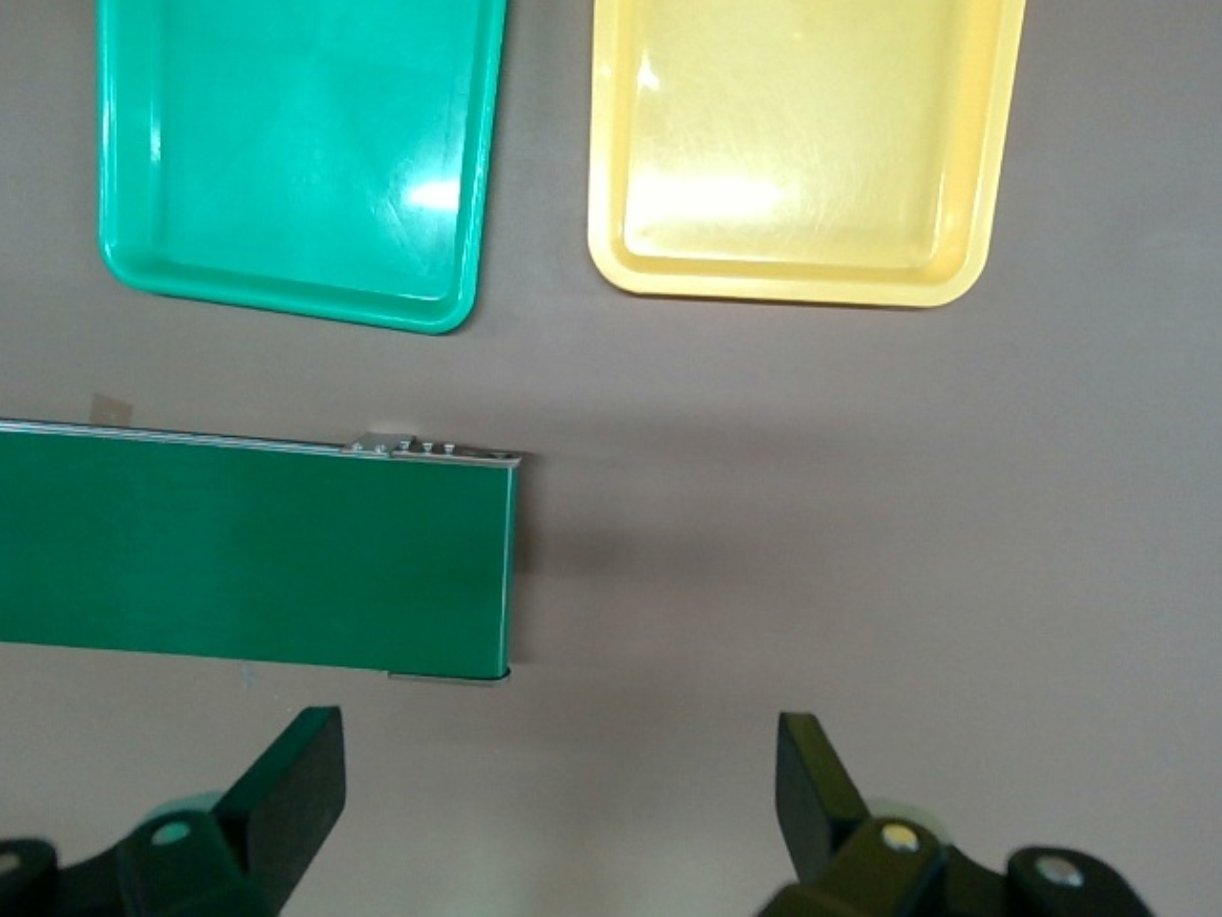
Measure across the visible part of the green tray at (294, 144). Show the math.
True span ≈ 25.3 cm
Edge pixels: (100, 167), (487, 167)
Apparent span = 487 − 100 = 387 px
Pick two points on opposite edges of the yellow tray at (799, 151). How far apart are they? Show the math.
True span ≈ 26.4 cm
Edge pixels: (593, 142), (1001, 154)
Apparent span = √((1001 − 593)² + (154 − 142)²) = 408 px
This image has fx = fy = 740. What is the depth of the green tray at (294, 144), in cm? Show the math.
Depth = focal length × true span ÷ apparent span = 740 × 25.3 ÷ 387 = 48.4 cm
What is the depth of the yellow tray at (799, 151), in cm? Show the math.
Depth = focal length × true span ÷ apparent span = 740 × 26.4 ÷ 408 = 47.9 cm
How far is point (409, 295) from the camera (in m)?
0.517
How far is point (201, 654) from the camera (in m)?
0.499
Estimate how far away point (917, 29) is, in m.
0.479
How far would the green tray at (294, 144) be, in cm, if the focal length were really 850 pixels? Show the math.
Depth = focal length × true span ÷ apparent span = 850 × 25.3 ÷ 387 = 55.6 cm
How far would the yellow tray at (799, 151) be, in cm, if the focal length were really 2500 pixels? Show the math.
Depth = focal length × true span ÷ apparent span = 2500 × 26.4 ÷ 408 = 161.8 cm
